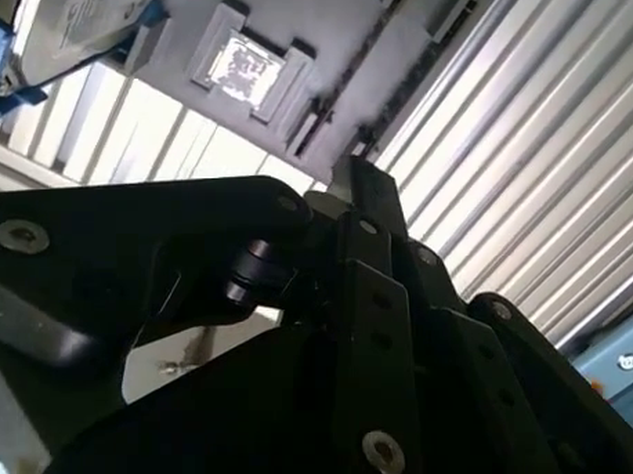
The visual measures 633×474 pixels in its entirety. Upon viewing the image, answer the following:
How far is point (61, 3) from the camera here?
20.6 centimetres

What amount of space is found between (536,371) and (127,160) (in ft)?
1.121

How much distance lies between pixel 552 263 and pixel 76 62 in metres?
0.352

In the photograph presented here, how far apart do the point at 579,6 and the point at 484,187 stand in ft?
0.428

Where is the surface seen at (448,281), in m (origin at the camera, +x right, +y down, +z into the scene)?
(0.029, 0.010, 0.121)

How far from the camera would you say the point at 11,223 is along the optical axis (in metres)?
0.079

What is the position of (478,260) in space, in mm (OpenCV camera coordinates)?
(125, 18, 418)

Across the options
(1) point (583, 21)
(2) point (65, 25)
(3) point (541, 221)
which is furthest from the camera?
(3) point (541, 221)

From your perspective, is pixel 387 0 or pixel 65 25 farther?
pixel 387 0

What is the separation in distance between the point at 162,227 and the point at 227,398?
3.3 centimetres

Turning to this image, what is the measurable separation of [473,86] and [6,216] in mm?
319

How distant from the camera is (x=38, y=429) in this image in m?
0.065

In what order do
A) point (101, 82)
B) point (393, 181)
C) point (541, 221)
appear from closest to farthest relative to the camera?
point (393, 181) → point (101, 82) → point (541, 221)

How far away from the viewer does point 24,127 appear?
375mm

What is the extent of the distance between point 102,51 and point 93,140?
108mm

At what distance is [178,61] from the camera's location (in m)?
0.337

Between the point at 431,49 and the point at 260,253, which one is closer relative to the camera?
the point at 260,253

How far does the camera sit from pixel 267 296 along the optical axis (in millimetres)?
110

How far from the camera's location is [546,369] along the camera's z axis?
0.103 metres

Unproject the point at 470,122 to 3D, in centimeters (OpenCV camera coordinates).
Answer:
(10.3, -7.7, 35.9)

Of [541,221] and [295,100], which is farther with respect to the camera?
[541,221]

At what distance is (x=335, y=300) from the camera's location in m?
0.092

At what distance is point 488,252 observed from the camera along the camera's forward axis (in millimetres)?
414
